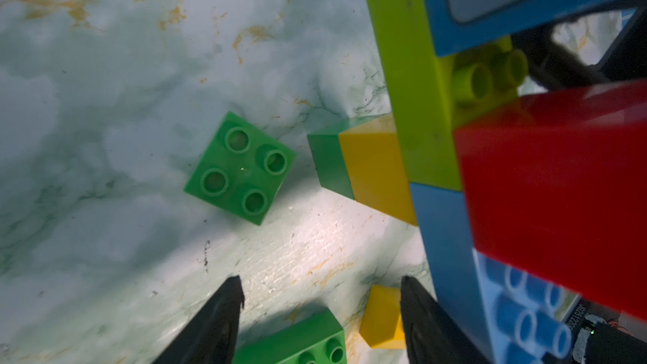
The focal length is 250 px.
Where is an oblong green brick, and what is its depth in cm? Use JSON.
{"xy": [294, 354], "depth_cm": 12.8}
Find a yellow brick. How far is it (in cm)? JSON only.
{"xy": [372, 170], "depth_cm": 9.8}
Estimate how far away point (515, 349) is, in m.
0.072
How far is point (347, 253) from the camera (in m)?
0.161
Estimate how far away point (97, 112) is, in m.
0.106
